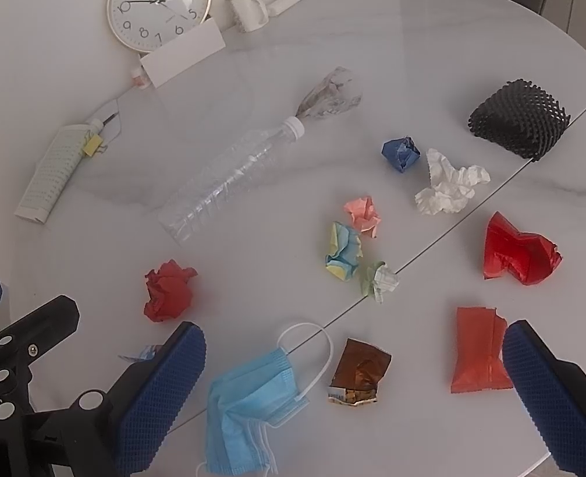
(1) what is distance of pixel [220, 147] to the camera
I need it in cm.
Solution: I'd estimate 54.2 centimetres.
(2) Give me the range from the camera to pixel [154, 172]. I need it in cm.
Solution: It's about 56.3 centimetres away.
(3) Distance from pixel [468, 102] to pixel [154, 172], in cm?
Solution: I get 50.4 centimetres.
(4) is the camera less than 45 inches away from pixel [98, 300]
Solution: Yes
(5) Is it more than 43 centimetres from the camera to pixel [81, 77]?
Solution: Yes
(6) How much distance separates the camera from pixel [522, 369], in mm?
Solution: Depth: 86 millimetres.
